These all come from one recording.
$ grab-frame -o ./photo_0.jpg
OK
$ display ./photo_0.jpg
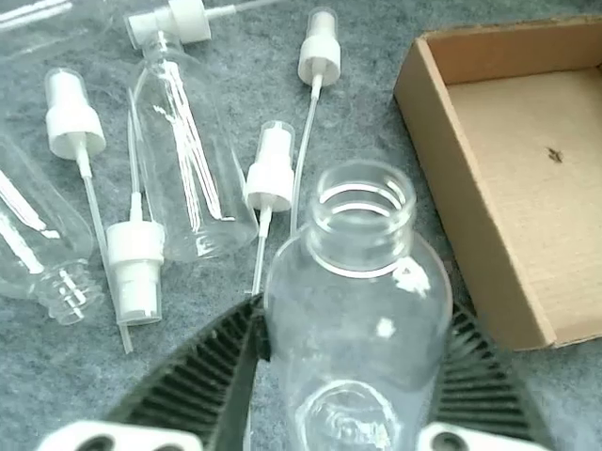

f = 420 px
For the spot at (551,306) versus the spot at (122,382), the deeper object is the spot at (551,306).
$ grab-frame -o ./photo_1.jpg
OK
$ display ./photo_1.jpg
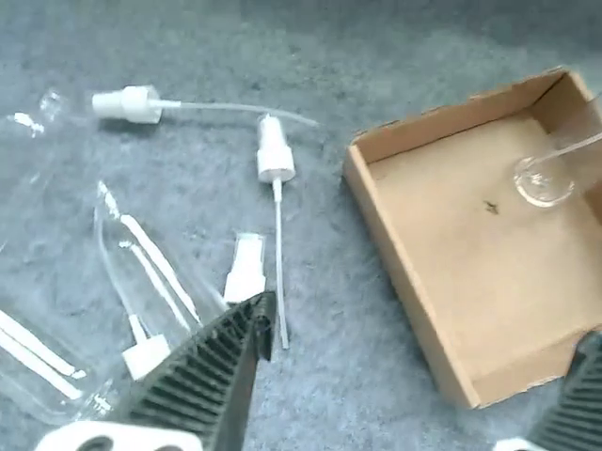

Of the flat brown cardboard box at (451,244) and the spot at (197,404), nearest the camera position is the spot at (197,404).
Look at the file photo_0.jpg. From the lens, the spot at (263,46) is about 25.1 cm away.
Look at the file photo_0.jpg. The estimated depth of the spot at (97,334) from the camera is 18.1 cm.
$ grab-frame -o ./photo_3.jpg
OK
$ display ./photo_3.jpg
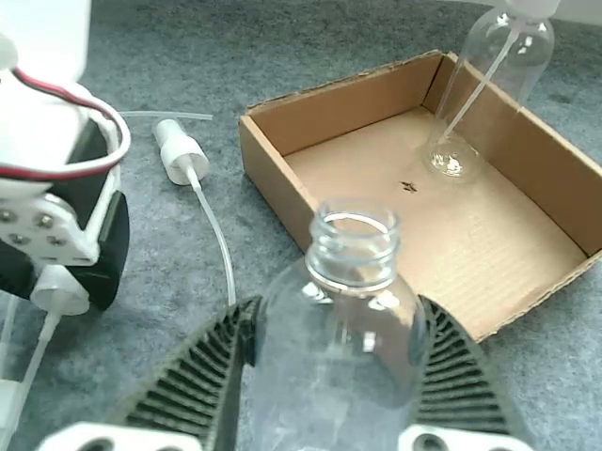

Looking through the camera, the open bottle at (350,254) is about 9.6 cm away.
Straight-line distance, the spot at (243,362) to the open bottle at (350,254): 3.9 cm.
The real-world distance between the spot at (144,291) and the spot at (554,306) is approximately 21.1 cm.
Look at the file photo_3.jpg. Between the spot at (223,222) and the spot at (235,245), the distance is 1.7 cm.
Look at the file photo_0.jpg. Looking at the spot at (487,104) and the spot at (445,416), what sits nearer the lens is the spot at (445,416).
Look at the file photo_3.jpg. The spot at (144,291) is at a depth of 20.6 cm.
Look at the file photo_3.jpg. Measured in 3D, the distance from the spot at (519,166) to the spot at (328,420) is 22.2 cm.
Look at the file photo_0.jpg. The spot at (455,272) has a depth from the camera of 21.5 cm.
